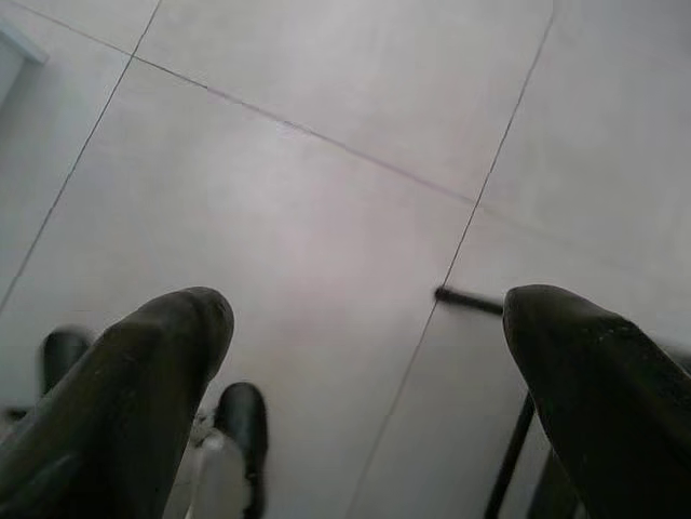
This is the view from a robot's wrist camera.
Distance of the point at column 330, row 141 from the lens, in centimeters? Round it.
I'd say 61 centimeters.
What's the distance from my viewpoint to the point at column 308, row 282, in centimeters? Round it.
Depth: 60 centimeters.
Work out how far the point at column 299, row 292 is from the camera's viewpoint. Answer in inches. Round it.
Roughly 24 inches from the viewpoint.
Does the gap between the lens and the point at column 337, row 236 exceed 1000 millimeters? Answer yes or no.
no
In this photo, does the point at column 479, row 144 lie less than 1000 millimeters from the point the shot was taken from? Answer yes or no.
yes
